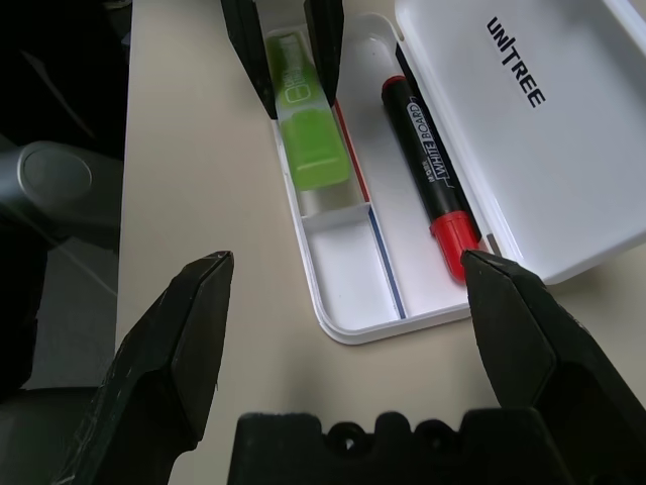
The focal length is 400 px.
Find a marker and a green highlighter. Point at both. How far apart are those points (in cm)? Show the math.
Marker: pixel (451, 226), depth ≈ 18.8 cm
Green highlighter: pixel (317, 154), depth ≈ 18.1 cm
Gap across the image ≈ 7.1 cm
Depth gap = 18.8 − 18.1 = 0.7 cm
Straight-line distance = √(gap across the image² + depth gap²) = √(7.1² + 0.7²) = 7.1 cm
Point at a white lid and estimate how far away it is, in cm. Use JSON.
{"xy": [555, 171], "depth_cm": 15.3}
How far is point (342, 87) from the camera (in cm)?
24.3
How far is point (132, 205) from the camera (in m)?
0.219
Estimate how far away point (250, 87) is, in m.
0.250
